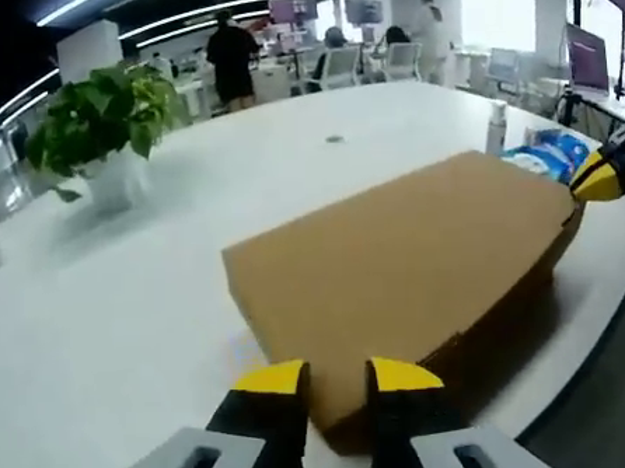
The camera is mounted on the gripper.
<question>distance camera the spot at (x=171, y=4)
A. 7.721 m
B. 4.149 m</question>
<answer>B</answer>
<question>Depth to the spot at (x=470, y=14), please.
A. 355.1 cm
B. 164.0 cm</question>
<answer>A</answer>
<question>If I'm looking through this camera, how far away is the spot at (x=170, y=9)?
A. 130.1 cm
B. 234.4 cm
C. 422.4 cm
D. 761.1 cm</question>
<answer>C</answer>
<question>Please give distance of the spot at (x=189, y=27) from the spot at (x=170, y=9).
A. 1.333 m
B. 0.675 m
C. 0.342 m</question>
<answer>B</answer>
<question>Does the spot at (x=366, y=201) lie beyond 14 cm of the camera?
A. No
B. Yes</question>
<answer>B</answer>
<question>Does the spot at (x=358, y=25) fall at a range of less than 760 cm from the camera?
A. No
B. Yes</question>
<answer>B</answer>
